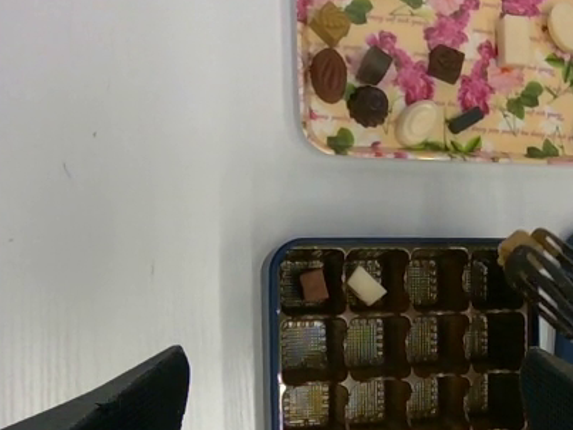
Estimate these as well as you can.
[request] If this picture were projected onto a translucent screen, which side would the floral tray at (448, 2) be on for someone watching from behind it: left or right?
[reply] left
[request] If you faced the camera, which of your ears, left or right, would be farther from the floral tray at (448, 2)?
[reply] right
